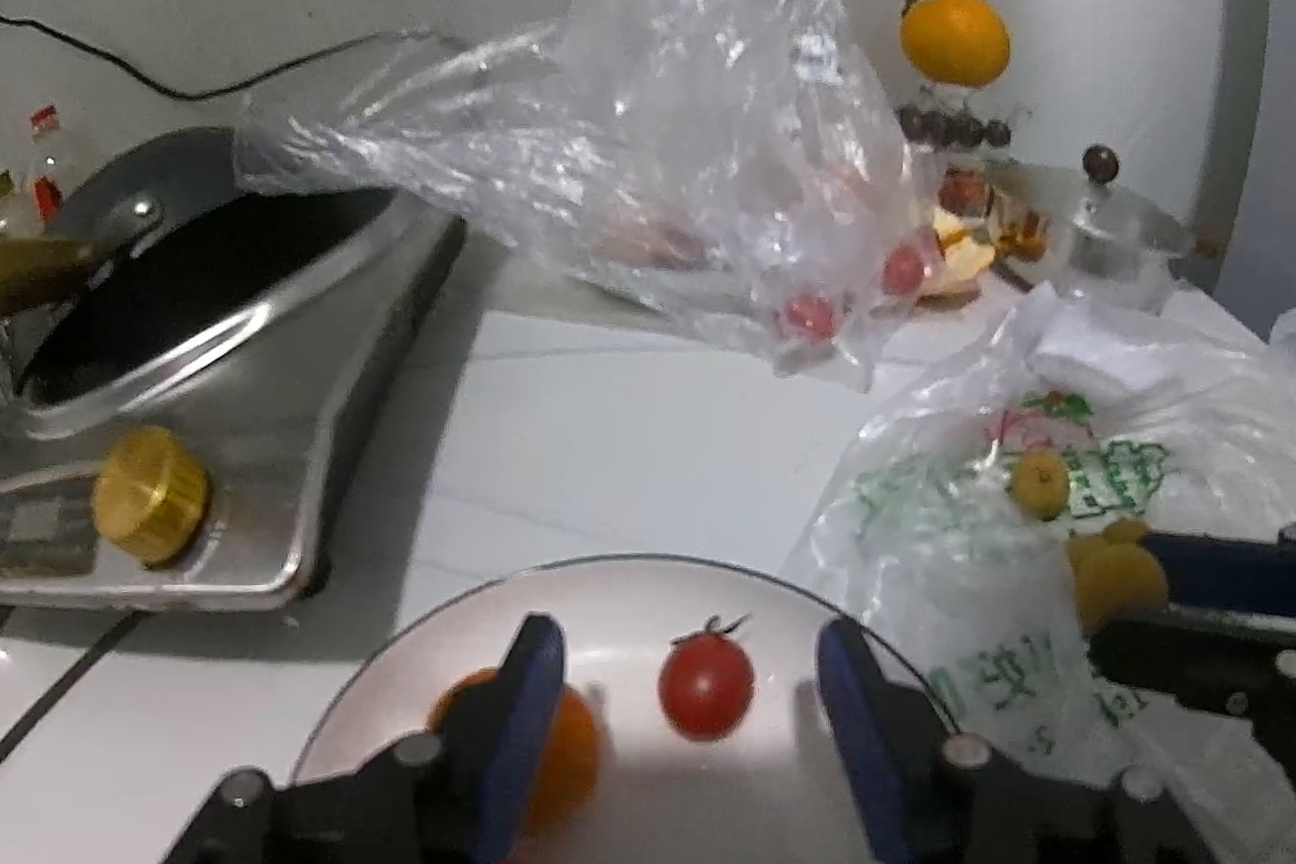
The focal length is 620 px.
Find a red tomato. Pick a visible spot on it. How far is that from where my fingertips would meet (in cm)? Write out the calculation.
Where the fingertips would meet: at (682, 638), depth ≈ 13.1 cm
Red tomato: at (708, 680), depth ≈ 15.2 cm
Ahead = object depth - fingertip depth = 15.2 - 13.1 = 2.1 cm
Right of the fingertips ≈ 0.7 cm
Down from the fingertips ≈ 1.7 cm
Total distance = √(ahead² + right² + down²) = √(2.1² + 0.7² + 1.7²) = 2.8 cm
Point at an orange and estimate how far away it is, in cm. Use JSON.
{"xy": [954, 36], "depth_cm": 36.9}
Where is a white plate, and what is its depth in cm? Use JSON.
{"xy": [697, 853], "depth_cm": 13.9}
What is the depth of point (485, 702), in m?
0.09
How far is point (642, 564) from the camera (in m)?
0.18
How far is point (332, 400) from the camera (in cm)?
16.9
